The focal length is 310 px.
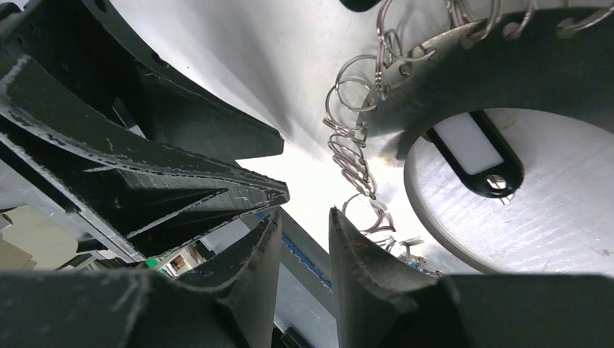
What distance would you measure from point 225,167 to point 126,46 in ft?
0.24

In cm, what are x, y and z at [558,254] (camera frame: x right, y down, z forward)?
(9.5, 3.1, 11.5)

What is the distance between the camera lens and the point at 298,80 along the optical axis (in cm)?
16.0

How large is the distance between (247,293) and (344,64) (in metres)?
0.10

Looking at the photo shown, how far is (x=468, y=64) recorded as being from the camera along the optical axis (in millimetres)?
97

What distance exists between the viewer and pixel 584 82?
81 mm

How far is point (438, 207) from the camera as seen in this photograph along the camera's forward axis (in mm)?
143

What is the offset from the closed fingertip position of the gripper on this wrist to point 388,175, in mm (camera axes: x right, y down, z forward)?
(42, -16, 3)

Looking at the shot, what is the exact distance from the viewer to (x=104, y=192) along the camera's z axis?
0.415ft

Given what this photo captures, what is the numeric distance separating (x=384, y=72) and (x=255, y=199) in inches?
3.29

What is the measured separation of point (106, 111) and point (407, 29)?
143 mm

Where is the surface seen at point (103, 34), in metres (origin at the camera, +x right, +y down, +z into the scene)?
(-0.088, -0.060, 0.137)

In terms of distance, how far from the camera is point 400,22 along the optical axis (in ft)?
0.35

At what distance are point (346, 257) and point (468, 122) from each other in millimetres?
66

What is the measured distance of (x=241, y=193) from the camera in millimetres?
150

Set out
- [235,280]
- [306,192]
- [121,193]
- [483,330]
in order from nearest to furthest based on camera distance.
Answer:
[483,330]
[235,280]
[121,193]
[306,192]

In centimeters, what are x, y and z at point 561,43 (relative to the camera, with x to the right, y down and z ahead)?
(6.6, -3.3, 8.0)

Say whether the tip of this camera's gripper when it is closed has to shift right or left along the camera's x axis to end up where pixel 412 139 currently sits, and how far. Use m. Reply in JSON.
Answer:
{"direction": "right", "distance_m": 0.046}

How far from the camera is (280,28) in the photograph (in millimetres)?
147

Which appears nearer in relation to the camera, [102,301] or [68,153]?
[102,301]

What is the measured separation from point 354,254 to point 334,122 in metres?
0.09

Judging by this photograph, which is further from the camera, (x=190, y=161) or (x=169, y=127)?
(x=169, y=127)

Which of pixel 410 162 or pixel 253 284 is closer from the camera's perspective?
pixel 253 284

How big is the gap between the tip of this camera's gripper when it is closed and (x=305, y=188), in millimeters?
76

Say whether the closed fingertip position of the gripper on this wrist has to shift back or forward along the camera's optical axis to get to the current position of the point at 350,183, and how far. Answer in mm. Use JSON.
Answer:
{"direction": "forward", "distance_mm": 31}

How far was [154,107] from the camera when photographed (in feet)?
0.52

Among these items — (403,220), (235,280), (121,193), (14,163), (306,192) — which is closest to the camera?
(235,280)
